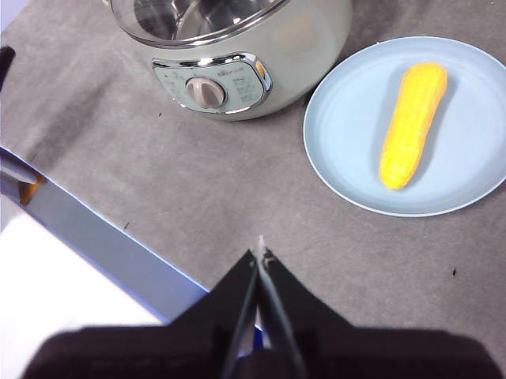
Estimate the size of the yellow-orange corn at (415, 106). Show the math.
Actual size ~ 13.0 cm
Opposite edges: (386, 185), (432, 62)
Size in the image = sqrt((432 - 386)**2 + (185 - 62)**2) = 131 px
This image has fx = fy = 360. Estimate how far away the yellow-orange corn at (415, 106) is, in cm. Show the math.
Depth = focal length * actual size / size in the image = 360 * 13.0 / 131 = 35.7 cm
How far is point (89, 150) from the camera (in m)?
0.498
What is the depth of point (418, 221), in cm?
32.8
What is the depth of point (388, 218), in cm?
33.7
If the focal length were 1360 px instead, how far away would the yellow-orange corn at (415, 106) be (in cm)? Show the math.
Depth = focal length * actual size / size in the image = 1360 * 13.0 / 131 = 135.0 cm
